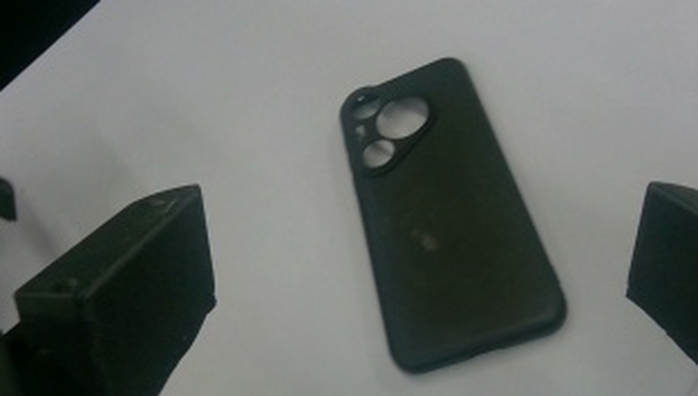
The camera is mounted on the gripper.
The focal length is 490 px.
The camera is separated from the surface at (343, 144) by 0.289 m.
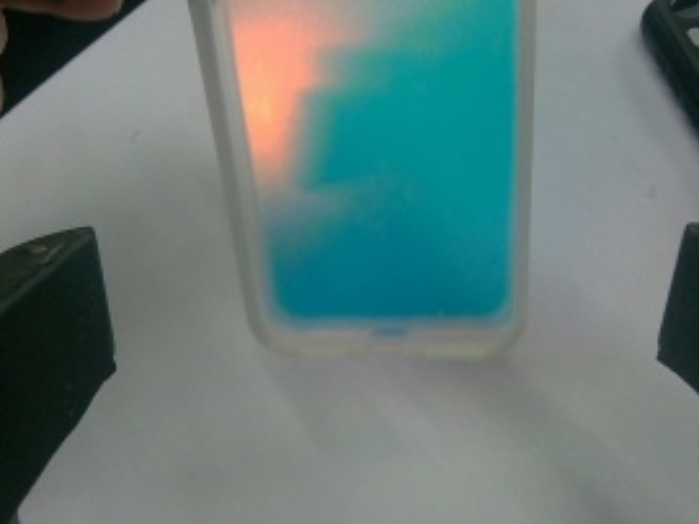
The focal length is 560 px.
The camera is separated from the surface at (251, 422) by 0.199 m.
